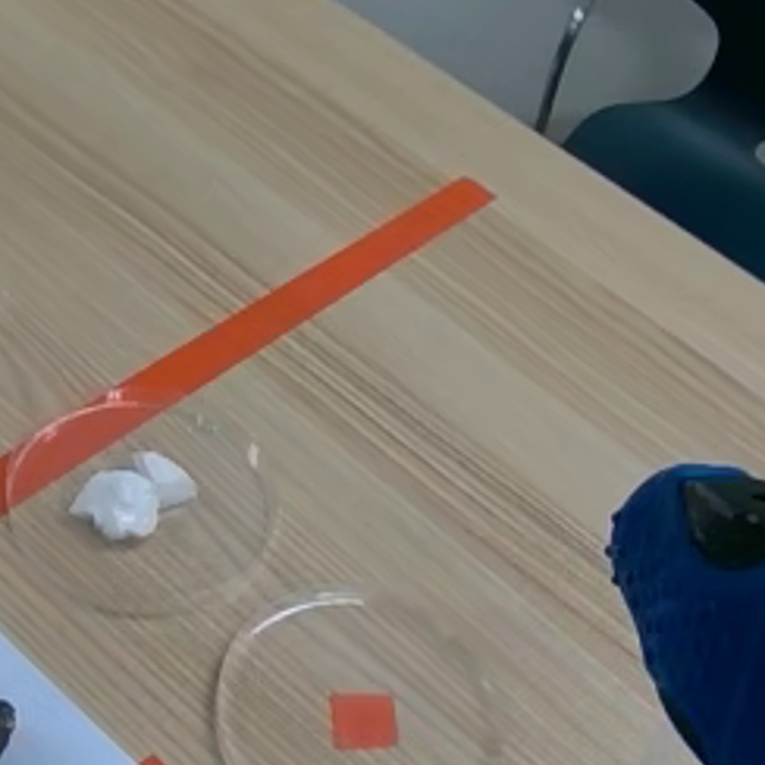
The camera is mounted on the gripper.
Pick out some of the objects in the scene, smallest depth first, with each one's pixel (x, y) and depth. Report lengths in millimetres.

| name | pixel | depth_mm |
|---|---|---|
| white cotton ball | [123, 506] | 409 |
| petri dish | [205, 550] | 421 |
| white cotton ball | [174, 487] | 423 |

